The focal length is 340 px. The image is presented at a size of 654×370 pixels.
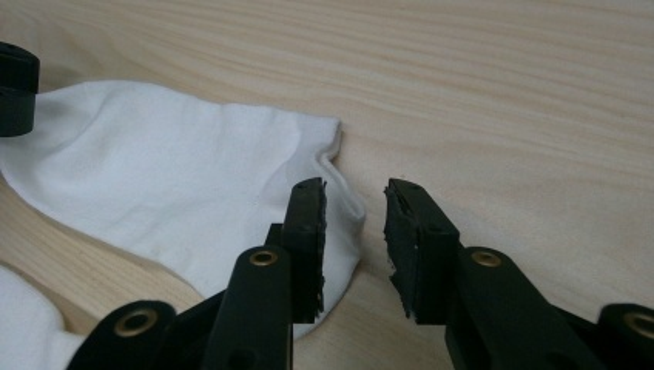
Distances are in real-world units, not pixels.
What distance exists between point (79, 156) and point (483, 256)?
0.602 ft

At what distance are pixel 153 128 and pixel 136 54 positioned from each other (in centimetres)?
6.4

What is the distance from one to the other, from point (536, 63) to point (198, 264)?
165mm

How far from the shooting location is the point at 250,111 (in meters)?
0.158

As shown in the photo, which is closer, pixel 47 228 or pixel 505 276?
pixel 505 276

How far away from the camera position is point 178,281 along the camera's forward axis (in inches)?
5.12

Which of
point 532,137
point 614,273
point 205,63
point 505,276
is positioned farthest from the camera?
point 205,63

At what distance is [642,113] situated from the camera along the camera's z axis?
0.130m

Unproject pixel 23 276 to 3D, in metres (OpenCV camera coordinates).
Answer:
(-0.134, 0.041, 0.147)

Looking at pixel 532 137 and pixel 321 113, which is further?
pixel 321 113

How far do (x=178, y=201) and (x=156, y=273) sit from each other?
1.25 inches

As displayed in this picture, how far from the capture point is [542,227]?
11.9 centimetres

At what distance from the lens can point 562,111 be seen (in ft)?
0.447

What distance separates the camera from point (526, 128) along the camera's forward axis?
0.136 m

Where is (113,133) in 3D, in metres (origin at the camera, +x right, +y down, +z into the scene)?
(-0.107, -0.026, 0.167)

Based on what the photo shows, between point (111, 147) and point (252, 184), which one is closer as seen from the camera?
point (252, 184)

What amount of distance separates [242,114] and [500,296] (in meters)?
0.132

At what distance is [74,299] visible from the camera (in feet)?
0.454

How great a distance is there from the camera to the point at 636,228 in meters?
0.114

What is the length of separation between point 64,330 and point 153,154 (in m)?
0.081

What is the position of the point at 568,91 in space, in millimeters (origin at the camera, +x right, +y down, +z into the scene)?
(101, -39, 140)

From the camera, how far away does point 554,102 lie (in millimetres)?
139

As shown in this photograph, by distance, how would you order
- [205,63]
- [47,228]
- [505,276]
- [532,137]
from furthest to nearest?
[205,63]
[47,228]
[532,137]
[505,276]
